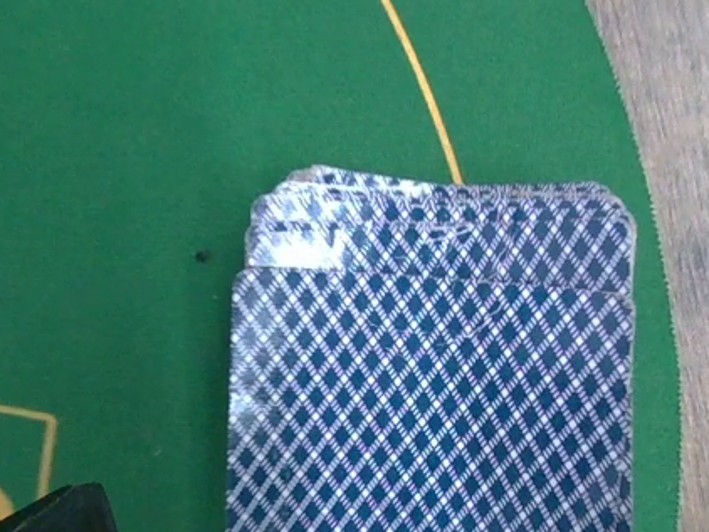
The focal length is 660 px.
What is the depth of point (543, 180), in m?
0.13
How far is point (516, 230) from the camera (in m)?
0.10
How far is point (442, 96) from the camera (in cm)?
13.1
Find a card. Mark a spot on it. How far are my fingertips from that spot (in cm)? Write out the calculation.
Where the fingertips would meet: pixel (419, 524), depth ≈ 9.5 cm
Card: pixel (429, 425), depth ≈ 9.8 cm
Ahead = object depth − fingertip depth = 9.8 − 9.5 = 0.3 cm
Right of the fingertips ≈ 0.2 cm
Down from the fingertips ≈ -1.4 cm
Distance = √(ahead² + right² + down²) = √(0.3² + 0.2² + (-1.4)²) = 1.4 cm
